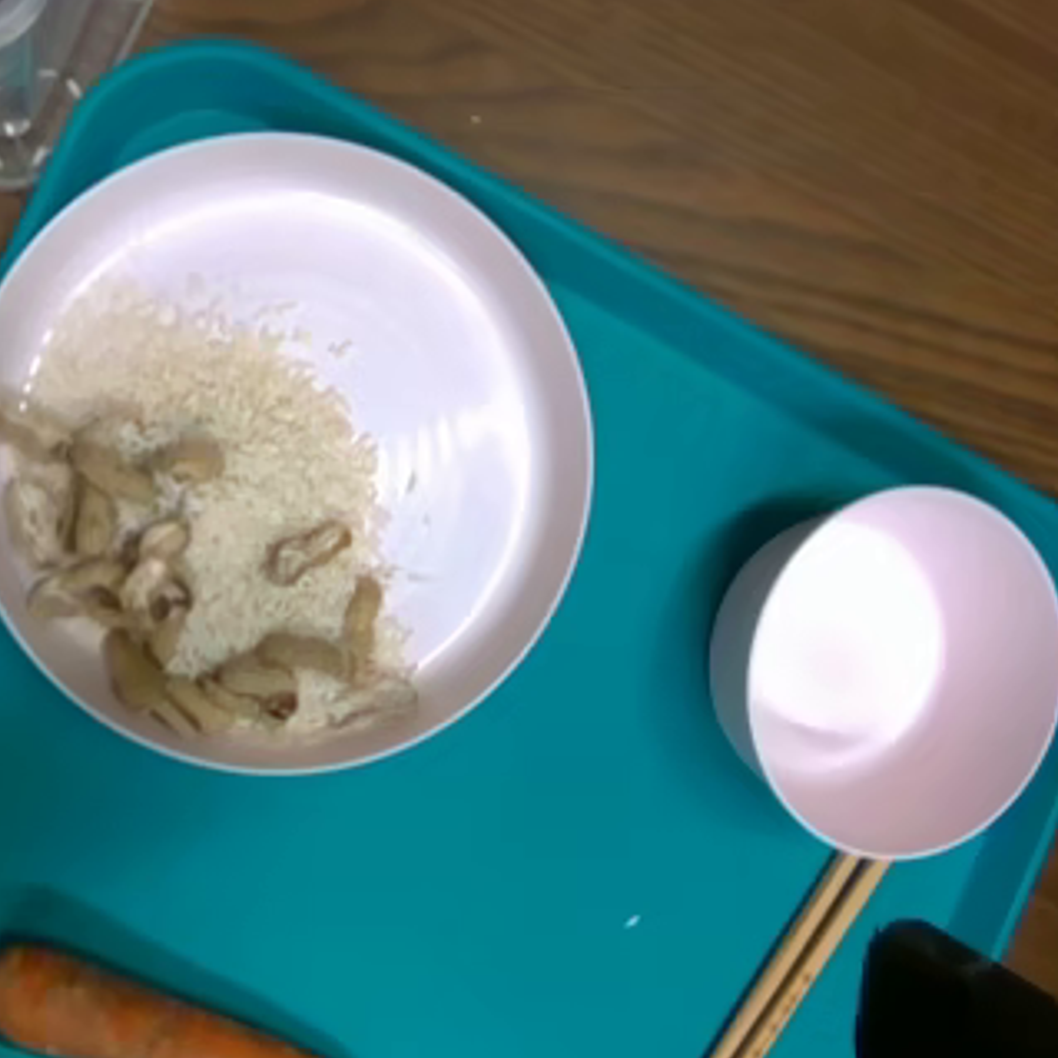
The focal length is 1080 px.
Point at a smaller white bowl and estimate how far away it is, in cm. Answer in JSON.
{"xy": [893, 625], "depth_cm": 38.6}
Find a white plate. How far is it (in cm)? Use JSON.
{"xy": [290, 223], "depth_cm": 32.1}
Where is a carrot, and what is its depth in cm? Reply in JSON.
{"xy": [67, 1009], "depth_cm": 30.4}
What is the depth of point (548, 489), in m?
0.343
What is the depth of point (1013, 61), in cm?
39.1
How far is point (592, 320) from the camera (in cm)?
35.6
